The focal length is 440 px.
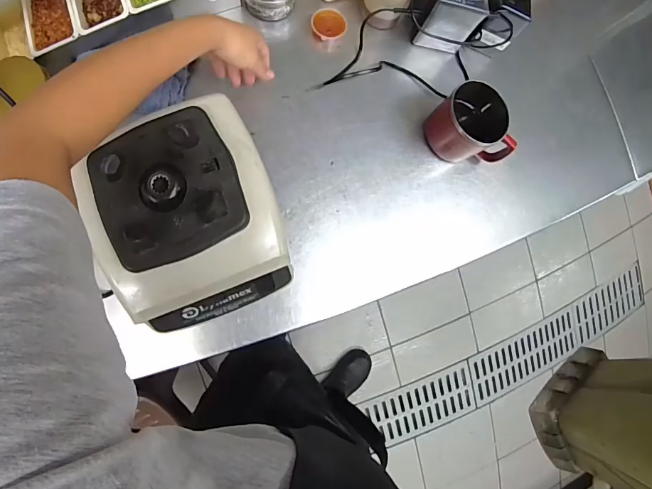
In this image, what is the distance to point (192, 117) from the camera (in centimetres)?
38.6

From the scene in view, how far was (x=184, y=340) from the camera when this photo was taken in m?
0.553

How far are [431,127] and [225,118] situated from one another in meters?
0.315

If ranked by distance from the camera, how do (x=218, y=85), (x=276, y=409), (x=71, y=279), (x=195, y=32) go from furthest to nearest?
(x=218, y=85) > (x=276, y=409) > (x=195, y=32) > (x=71, y=279)

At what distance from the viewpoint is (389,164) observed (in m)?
0.595

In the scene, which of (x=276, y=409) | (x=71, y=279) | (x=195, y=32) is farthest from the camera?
(x=276, y=409)

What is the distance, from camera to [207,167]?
383 mm

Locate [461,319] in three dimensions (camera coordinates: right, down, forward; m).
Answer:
(0.471, 0.247, 1.429)

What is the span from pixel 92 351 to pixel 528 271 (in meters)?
1.521

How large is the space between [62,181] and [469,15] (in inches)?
20.42

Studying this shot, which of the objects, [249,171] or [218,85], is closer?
[249,171]

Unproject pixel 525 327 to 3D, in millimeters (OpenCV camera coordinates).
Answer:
(738, 288, 1455)

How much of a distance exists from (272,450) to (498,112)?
1.533 ft

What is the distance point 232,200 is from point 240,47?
171 millimetres

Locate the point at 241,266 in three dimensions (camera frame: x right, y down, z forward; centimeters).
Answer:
(-7.8, 2.0, 40.0)

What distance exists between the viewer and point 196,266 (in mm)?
397

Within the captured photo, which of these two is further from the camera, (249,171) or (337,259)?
(337,259)

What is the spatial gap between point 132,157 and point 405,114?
38.5 cm

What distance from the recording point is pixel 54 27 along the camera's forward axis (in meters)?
0.463

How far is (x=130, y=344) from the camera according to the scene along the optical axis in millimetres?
540

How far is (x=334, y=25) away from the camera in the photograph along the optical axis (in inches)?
22.56

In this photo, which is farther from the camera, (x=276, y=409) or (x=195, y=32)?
(x=276, y=409)

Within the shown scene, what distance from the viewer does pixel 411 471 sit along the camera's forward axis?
4.536 feet
